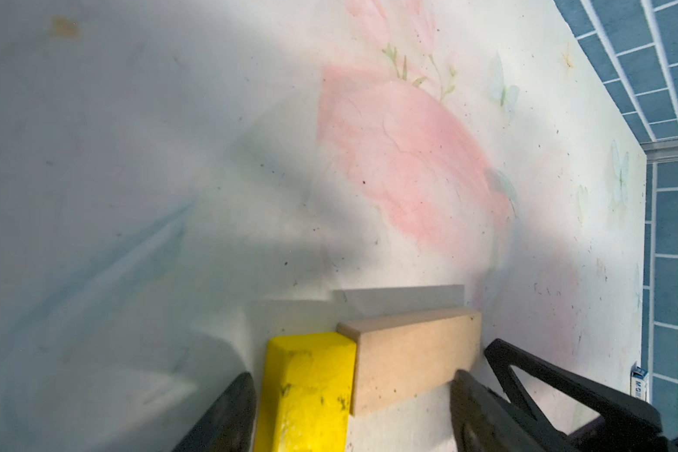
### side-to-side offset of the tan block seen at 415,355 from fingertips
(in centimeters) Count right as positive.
+2.8

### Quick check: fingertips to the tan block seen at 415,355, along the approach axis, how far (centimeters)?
2.6

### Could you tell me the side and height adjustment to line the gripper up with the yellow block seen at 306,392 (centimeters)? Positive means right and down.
(-1.5, +0.6)

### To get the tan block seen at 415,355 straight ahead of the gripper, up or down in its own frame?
down

